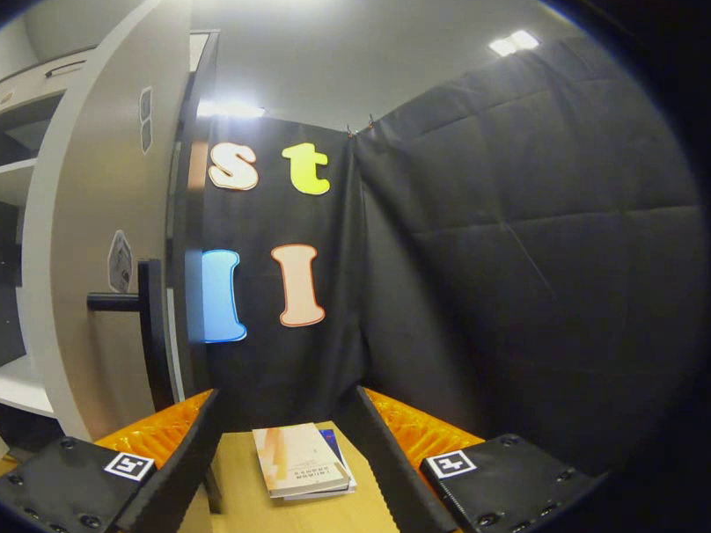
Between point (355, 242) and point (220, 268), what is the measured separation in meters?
0.553

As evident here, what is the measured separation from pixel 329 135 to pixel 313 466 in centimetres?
139.2

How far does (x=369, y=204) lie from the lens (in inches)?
43.30

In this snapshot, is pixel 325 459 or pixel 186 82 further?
pixel 325 459

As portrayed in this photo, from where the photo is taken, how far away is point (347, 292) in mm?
1063

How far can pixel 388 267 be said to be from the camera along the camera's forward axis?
994 millimetres

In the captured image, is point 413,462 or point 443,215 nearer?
point 413,462

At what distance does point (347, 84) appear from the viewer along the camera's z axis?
46.83 inches

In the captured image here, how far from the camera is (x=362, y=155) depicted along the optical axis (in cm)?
114.2

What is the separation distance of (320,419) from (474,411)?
0.581m

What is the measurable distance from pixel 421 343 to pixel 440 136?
764 millimetres

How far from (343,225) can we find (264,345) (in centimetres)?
60.4

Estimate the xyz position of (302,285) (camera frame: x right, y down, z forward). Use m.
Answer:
(-0.183, 0.075, 0.953)

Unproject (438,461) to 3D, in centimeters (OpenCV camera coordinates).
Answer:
(3.5, 7.3, 7.1)

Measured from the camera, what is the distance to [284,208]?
974mm

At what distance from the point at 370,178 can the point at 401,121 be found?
30.5 centimetres

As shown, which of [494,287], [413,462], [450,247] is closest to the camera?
[413,462]

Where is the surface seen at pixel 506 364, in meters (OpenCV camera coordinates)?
(0.428, 0.283, 0.637)

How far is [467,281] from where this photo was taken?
2.491 ft

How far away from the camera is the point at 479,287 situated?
0.729m

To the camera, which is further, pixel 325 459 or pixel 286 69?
pixel 286 69

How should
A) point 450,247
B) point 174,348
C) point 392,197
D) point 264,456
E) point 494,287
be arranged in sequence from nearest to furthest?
point 174,348 → point 264,456 → point 494,287 → point 450,247 → point 392,197

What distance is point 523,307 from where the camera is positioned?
62.3 cm
